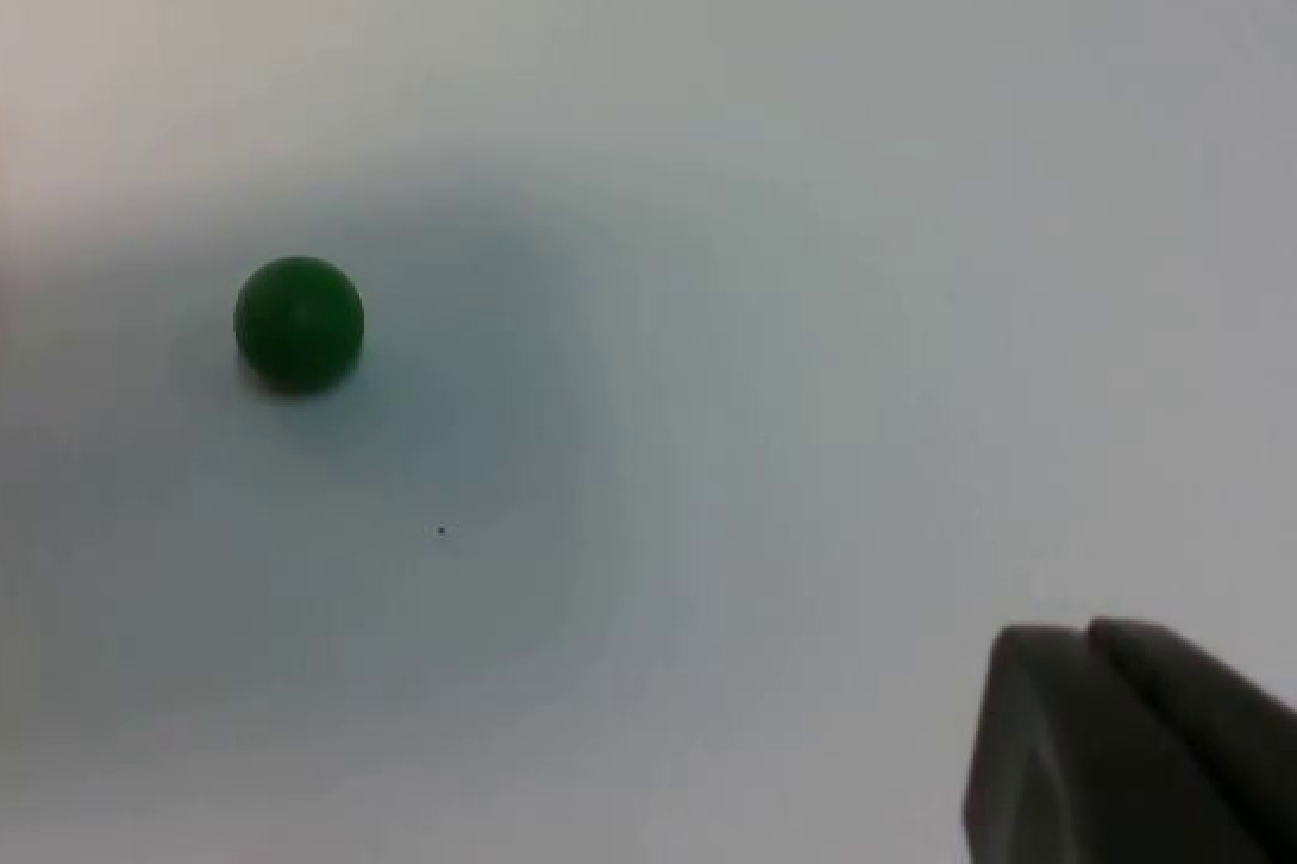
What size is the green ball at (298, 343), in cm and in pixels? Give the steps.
Physical size ~ 4.4 cm
Edges: (298, 258), (298, 391)
Apparent size = 391 - 258 = 133 px
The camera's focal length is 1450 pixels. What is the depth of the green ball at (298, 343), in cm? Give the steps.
Depth = focal length * physical size / apparent size = 1450 * 4.4 / 133 = 48.0 cm
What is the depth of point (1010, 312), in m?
0.504
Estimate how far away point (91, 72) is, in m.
0.615
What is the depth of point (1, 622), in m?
0.438
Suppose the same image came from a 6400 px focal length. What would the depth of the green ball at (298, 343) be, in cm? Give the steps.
Depth = focal length * physical size / apparent size = 6400 * 4.4 / 133 = 211.7 cm
